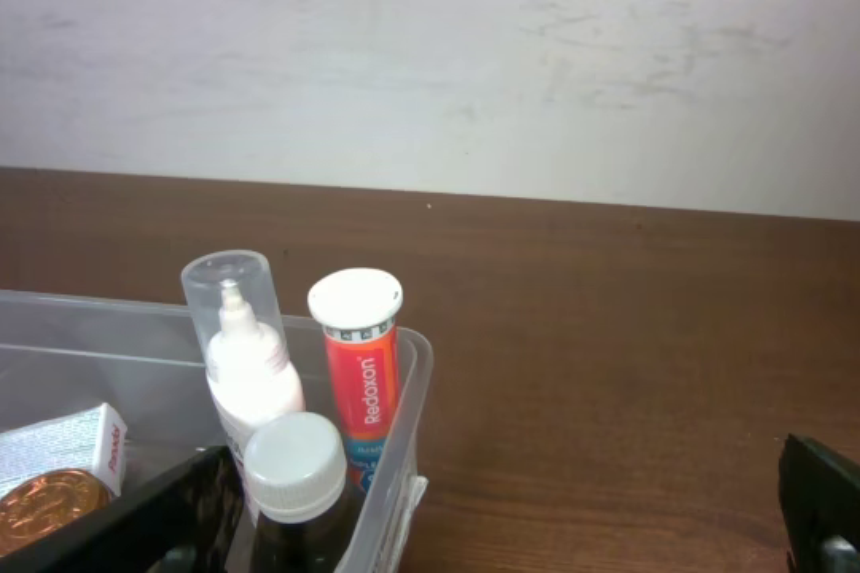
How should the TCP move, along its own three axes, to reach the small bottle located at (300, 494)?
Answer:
left: 5.7 centimetres, then down: 5.1 centimetres, then forward: 4.2 centimetres
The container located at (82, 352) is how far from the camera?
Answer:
26.5 centimetres
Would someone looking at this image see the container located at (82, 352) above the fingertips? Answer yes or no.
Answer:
yes
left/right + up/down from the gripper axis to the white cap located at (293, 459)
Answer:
left: 6.0 centimetres, then down: 4.4 centimetres
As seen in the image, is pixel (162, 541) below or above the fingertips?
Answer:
below
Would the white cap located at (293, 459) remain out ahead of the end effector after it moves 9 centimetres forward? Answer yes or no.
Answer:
no
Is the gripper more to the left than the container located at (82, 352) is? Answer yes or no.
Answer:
no
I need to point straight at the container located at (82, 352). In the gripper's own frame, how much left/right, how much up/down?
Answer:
left: 21.2 centimetres, then down: 7.1 centimetres
